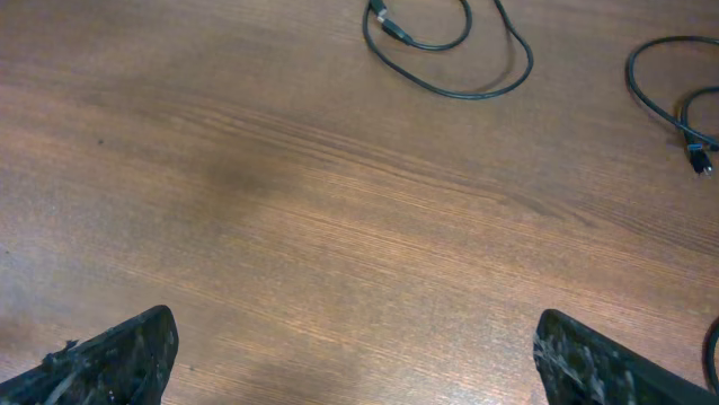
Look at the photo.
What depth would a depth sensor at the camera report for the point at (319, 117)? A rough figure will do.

425 millimeters

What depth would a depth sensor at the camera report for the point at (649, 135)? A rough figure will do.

427 millimeters

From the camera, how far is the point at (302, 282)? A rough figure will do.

355 millimeters

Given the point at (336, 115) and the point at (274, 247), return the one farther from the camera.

The point at (336, 115)

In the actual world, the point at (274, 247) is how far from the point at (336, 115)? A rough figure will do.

169 millimeters

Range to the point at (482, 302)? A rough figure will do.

351 millimeters

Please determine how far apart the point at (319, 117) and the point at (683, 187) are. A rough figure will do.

413 millimeters

